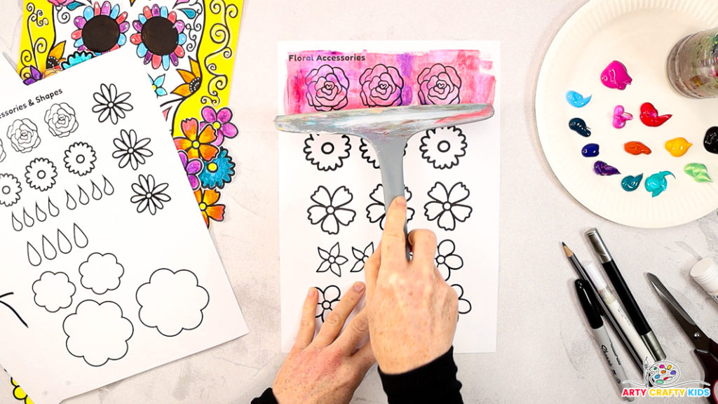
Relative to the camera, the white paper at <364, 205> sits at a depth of 52 centimetres.
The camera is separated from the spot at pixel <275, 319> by 52 centimetres.
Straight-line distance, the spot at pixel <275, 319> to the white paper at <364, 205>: 14 centimetres.
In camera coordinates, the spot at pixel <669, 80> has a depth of 51 centimetres.
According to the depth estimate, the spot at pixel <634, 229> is 52 centimetres from the camera.
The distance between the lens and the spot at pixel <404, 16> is 51 centimetres.
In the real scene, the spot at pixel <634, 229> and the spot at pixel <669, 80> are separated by 14 centimetres, point to point.
